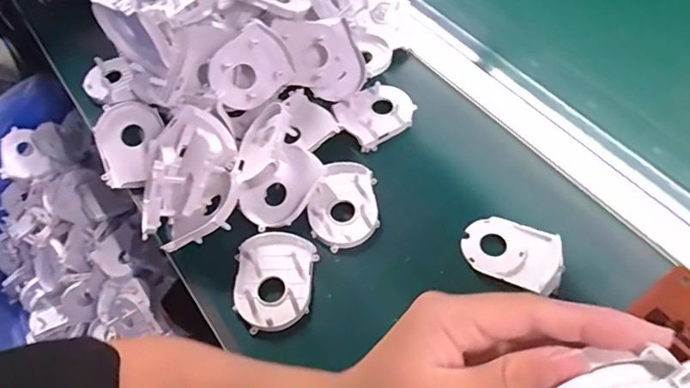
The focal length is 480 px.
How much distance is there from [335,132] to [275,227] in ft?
0.374

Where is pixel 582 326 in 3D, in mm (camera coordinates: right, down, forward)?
(90, 50, 182)

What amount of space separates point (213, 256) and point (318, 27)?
0.803ft

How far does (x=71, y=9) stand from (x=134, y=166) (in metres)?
0.309

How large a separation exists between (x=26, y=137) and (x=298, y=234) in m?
0.577

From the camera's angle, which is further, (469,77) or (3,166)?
(3,166)

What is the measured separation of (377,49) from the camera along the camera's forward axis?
1.770 ft

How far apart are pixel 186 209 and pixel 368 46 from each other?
0.890 feet

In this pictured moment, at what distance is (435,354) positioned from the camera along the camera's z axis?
194 millimetres

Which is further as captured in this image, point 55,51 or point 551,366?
point 55,51

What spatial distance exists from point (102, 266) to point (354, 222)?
0.427 metres

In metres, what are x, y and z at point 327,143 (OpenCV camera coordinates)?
(-0.018, -0.050, 0.482)

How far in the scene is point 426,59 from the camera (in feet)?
1.898

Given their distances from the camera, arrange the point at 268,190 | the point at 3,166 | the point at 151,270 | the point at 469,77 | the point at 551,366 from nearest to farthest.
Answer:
the point at 551,366 → the point at 268,190 → the point at 469,77 → the point at 151,270 → the point at 3,166

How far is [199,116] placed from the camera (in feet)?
1.496

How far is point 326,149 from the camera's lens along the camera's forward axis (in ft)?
1.587

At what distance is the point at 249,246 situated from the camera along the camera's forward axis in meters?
0.431

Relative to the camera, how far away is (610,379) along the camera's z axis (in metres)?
0.179

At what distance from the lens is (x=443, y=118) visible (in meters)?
0.566

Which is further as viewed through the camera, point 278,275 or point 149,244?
point 149,244

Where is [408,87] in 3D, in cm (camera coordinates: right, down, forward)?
(7.5, -12.5, 56.6)

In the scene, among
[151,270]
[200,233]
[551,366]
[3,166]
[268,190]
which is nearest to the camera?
[551,366]

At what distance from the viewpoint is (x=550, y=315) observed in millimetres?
185
